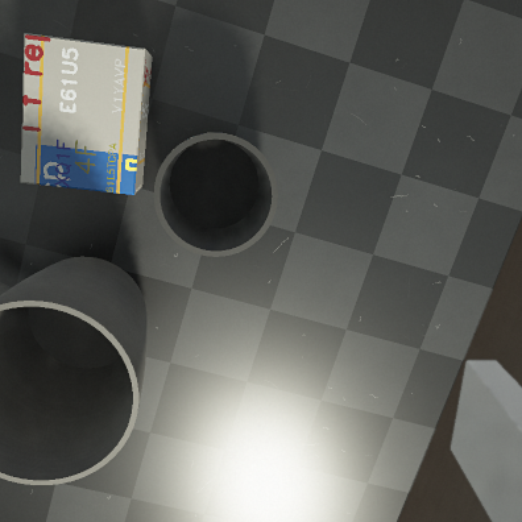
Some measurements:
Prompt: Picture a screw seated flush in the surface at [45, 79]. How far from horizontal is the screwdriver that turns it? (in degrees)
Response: 90

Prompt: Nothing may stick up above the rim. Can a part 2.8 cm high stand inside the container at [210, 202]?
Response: Yes

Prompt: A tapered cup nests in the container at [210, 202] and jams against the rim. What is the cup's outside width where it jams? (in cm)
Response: 5.0

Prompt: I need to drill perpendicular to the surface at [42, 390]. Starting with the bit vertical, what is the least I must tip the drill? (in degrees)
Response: 85

